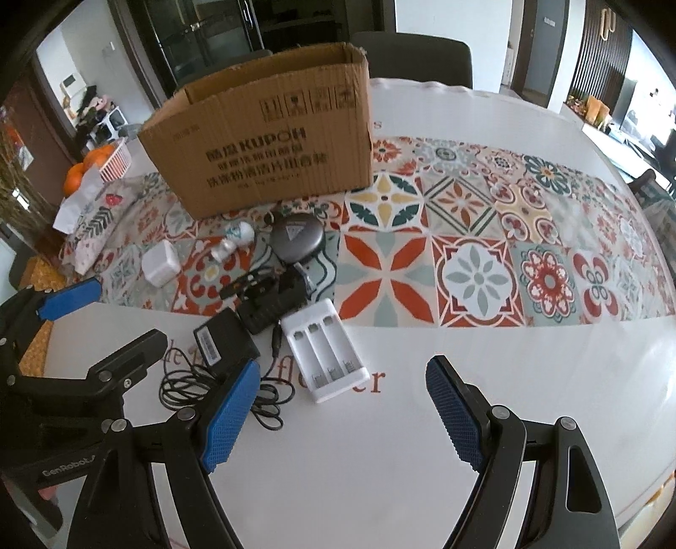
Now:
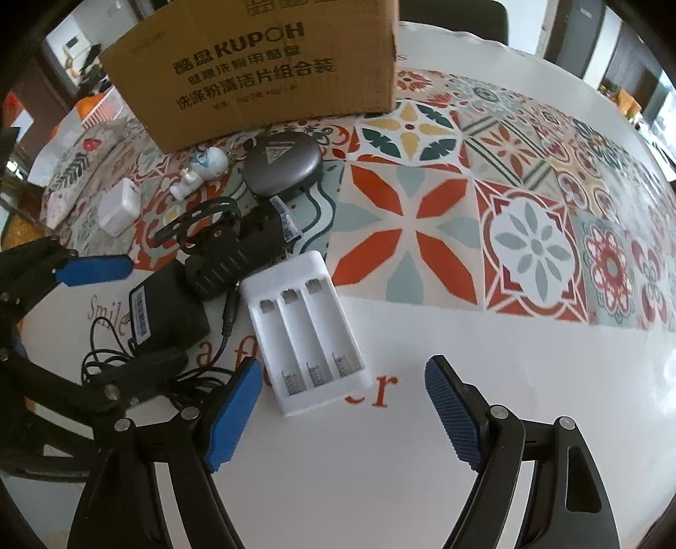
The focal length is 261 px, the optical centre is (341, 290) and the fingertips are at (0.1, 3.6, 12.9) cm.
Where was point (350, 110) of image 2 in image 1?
[340, 188]
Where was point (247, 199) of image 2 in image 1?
[274, 262]
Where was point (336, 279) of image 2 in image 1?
[341, 315]
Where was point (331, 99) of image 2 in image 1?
[326, 181]
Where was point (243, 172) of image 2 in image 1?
[270, 243]
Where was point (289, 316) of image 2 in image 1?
[314, 340]
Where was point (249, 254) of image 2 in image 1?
[284, 302]
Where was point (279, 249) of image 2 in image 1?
[302, 298]
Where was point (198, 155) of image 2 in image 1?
[229, 226]
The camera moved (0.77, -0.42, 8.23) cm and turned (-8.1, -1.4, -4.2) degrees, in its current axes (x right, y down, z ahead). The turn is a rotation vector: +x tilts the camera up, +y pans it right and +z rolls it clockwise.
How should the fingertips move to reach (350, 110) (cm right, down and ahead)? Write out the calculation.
In image 1: (340, 188)
Lens distortion: too large to triangulate
Estimated depth ≈ 17.9 cm
Right of the camera ≈ 0.7 cm
Down from the camera ≈ -15.0 cm
From the fingertips = (right, down, depth) - fingertips = (0.7, -15.0, 17.9) - (0.1, 3.6, 12.9) = (0.6, -18.6, 5.0) cm
Between the fingers? no
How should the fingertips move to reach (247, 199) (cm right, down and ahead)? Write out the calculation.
In image 1: (274, 262)
Lens distortion: too large to triangulate
Estimated depth ≈ 17.0 cm
Right of the camera ≈ -6.8 cm
Down from the camera ≈ -6.5 cm
From the fingertips = (right, down, depth) - fingertips = (-6.8, -6.5, 17.0) - (0.1, 3.6, 12.9) = (-6.9, -10.1, 4.1) cm
Between the fingers? no
